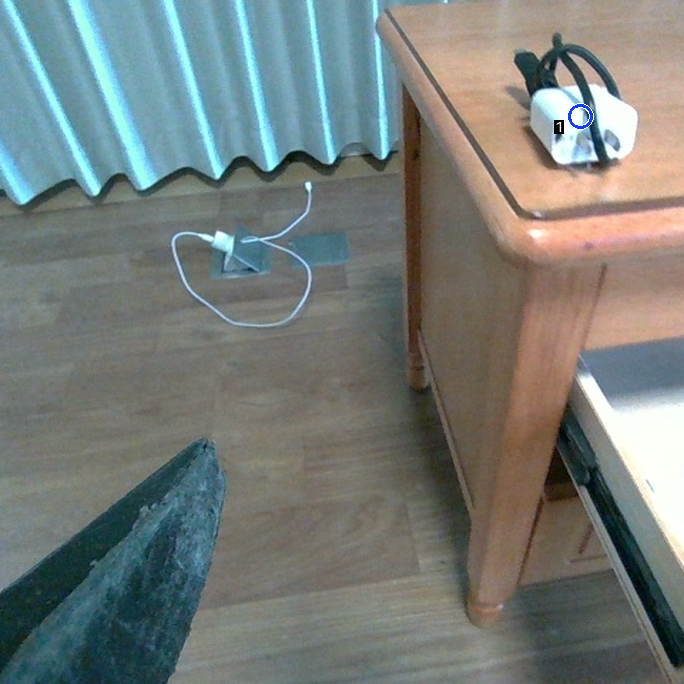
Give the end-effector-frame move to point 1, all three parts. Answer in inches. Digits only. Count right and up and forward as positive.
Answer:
(3.1, 1.3, 7.8)
